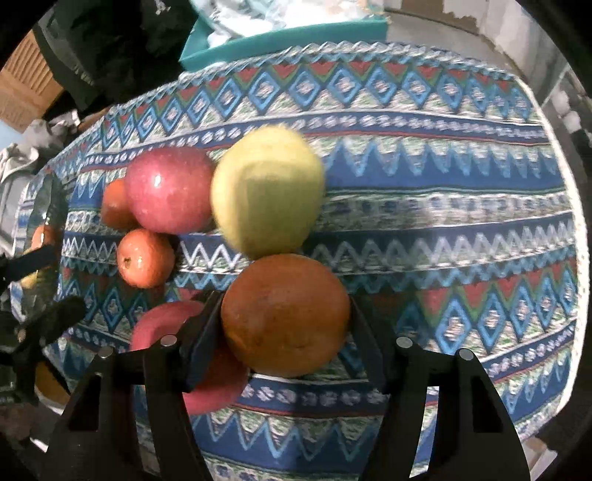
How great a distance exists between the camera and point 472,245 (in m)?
0.126

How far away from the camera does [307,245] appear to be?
0.514ft

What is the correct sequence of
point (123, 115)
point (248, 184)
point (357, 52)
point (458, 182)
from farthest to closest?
1. point (123, 115)
2. point (357, 52)
3. point (458, 182)
4. point (248, 184)

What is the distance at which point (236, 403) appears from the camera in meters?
0.127

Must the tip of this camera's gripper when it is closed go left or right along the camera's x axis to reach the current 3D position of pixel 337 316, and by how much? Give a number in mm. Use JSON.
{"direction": "right", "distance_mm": 20}

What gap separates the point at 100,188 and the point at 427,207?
32.6cm

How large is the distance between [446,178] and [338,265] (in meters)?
0.111

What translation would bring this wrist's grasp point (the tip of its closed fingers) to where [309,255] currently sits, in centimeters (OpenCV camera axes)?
(1.5, -2.6, 2.5)

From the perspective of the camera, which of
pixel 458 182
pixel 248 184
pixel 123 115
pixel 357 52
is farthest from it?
pixel 123 115

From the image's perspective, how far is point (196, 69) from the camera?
0.949 ft

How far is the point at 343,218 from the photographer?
15.5 cm

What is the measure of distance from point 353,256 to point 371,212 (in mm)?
34

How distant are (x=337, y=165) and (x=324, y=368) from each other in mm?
144

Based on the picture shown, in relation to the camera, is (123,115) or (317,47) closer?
(317,47)

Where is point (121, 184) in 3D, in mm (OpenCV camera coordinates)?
(-140, -47, 153)

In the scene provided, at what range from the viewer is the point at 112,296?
17.0cm

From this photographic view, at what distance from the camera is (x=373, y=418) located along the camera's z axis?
4.21 inches

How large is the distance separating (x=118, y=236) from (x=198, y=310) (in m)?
0.148

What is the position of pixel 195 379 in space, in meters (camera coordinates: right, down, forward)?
(-0.031, 0.048, 0.064)

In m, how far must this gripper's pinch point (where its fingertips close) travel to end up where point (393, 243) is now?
0.081

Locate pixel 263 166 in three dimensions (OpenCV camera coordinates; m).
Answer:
(-0.011, -0.036, 0.109)

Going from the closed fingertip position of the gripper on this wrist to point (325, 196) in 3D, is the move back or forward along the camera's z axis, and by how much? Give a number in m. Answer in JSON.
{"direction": "forward", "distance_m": 0.032}

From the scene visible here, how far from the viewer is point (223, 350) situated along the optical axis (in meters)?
0.097

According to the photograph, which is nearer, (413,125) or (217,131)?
(413,125)

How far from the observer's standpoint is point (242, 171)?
0.110 metres

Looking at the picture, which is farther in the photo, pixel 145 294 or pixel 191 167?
pixel 145 294

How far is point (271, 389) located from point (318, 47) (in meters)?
0.299
